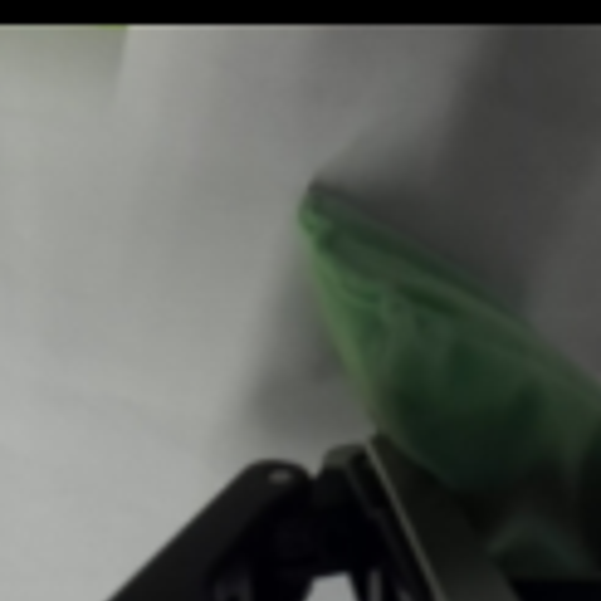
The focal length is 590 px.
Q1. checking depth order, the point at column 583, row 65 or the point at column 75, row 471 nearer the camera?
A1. The point at column 583, row 65

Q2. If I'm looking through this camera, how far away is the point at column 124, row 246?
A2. 163 mm

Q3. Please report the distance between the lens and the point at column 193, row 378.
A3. 176 mm

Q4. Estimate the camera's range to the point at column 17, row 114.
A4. 154 mm

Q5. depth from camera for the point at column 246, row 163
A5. 152 mm

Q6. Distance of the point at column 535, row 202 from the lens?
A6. 149 mm

